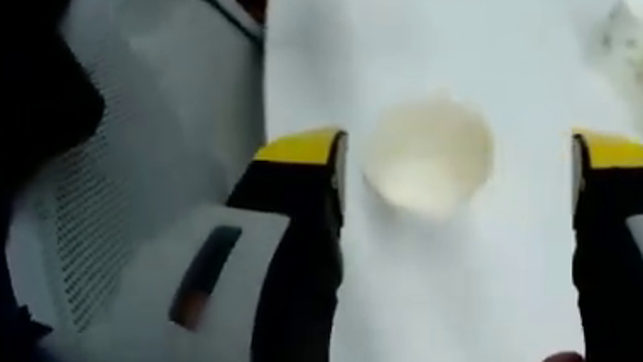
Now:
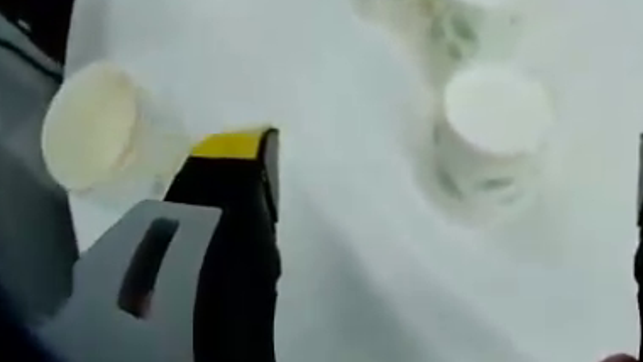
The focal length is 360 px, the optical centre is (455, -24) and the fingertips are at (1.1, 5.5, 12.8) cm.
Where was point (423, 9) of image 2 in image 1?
[638, 79]
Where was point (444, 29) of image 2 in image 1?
out of view
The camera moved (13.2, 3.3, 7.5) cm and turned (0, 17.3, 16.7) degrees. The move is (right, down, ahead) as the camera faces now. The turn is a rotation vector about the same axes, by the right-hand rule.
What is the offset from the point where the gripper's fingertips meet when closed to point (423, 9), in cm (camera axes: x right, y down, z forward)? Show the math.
Match in image 1: (638, 79)
Lens distortion: too large to triangulate
Depth by eye ≈ 30.4 cm
Right of the camera = (x − centre x) × depth ÷ focal length = (423 − 455) × 30.4 ÷ 360 = -2.7 cm
Down from the camera = (y − centre y) × depth ÷ focal length = (9 − (-24)) × 30.4 ÷ 360 = 2.8 cm
Offset = (right, down, depth) − fingertips = (-2.7, 2.8, 30.4) − (1.1, 5.5, 12.8) = (-3.8, -2.7, 17.6) cm
Would the fingertips close on that exact spot? no
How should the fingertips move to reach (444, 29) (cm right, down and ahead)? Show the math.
Match in image 1: out of view, so can't triangulate
Depth by eye ≈ 22.2 cm
Right of the camera = (x − centre x) × depth ÷ focal length = (444 − 455) × 22.2 ÷ 360 = -0.7 cm
Down from the camera = (y − centre y) × depth ÷ focal length = (29 − (-24)) × 22.2 ÷ 360 = 3.3 cm
Offset = (right, down, depth) − fingertips = (-0.7, 3.3, 22.2) − (1.1, 5.5, 12.8) = (-1.8, -2.2, 9.4) cm
Would the fingertips close on that exact spot? no
